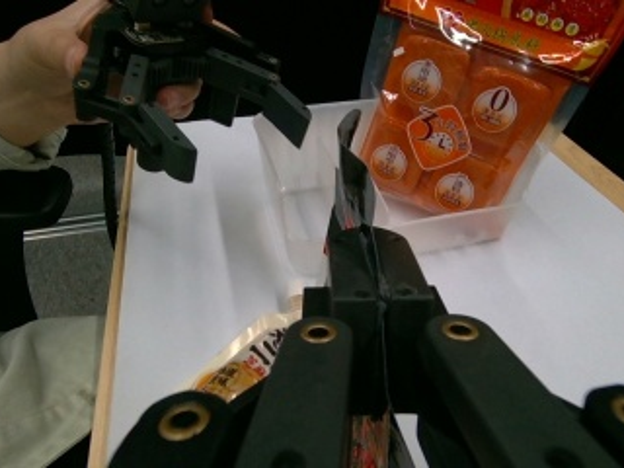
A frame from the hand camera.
farther from camera: the point at 47,312 or the point at 404,311?
Answer: The point at 47,312, I'd say.
Need depth of the point at 431,197 from the camera.
Answer: I'd say 39.9cm.
Estimate depth: the point at 568,262.
Answer: Roughly 38.4cm.
the camera and the point at 531,59 more than 80cm apart?
Answer: No
Tell me the distance from the viewpoint to the point at 258,363.
Answer: I'd say 29.4cm.
Measure how far the point at 47,312 and the point at 431,197 are from each other.
Answer: Roughly 116.1cm in a straight line.
